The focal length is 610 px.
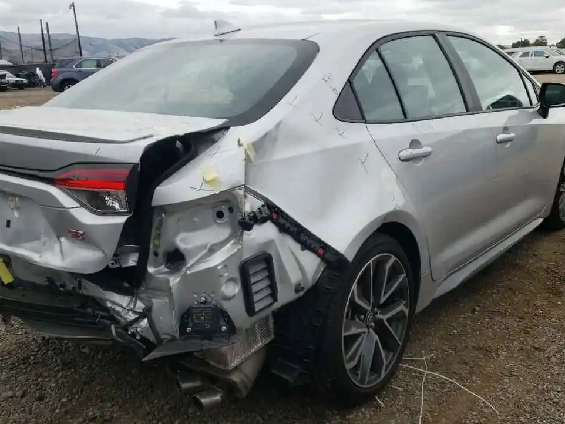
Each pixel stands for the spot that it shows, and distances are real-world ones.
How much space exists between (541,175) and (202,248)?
302cm

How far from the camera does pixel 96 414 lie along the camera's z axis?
265 centimetres

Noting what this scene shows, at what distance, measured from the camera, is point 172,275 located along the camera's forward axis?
2040 mm

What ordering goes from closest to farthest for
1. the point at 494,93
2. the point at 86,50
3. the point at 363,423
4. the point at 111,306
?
the point at 111,306 → the point at 363,423 → the point at 494,93 → the point at 86,50

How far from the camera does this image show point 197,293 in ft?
6.63

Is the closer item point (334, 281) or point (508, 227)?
point (334, 281)

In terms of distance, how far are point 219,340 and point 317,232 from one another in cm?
54

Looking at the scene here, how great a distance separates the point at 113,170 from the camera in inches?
76.8

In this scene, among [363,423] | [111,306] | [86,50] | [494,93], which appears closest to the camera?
[111,306]

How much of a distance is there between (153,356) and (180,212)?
0.51m

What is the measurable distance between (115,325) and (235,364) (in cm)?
46

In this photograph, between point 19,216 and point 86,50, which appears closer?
point 19,216

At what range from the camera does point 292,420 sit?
8.55ft

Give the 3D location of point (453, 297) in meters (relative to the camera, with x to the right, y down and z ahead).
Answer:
(1.08, 0.54, 3.86)

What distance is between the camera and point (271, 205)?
2122 mm

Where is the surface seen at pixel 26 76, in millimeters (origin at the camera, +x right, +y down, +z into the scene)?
(-13616, -7187, 31840)

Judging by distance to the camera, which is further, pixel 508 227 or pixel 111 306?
pixel 508 227

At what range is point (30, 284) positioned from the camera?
239 centimetres

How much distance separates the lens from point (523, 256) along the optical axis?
14.8 feet

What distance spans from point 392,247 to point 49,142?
4.82 ft

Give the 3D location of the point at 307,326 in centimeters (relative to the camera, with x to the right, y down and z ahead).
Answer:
(10, 44, 233)

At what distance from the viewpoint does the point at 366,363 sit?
2.65 meters

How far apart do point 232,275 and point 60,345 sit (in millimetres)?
1725
